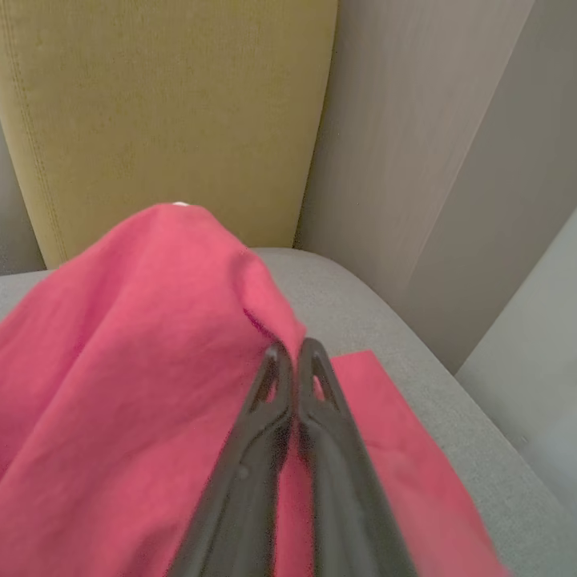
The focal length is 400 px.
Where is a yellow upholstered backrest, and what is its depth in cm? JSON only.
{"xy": [159, 93], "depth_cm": 32.5}
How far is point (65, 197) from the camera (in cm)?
36.6
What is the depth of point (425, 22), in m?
0.325
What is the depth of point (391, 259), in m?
0.421
